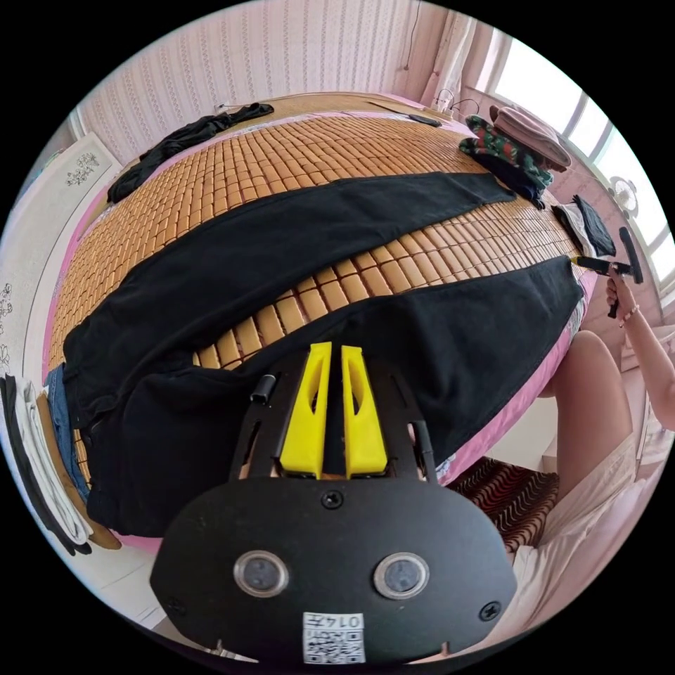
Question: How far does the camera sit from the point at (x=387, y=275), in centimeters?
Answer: 27 centimeters

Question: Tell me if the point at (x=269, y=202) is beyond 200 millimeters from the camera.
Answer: yes

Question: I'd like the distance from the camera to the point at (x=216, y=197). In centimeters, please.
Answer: 32 centimeters

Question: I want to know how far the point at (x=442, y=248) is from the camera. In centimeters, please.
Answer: 30 centimeters

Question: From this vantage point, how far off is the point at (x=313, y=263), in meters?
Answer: 0.26 meters

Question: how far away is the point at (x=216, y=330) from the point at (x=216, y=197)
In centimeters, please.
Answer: 34 centimeters

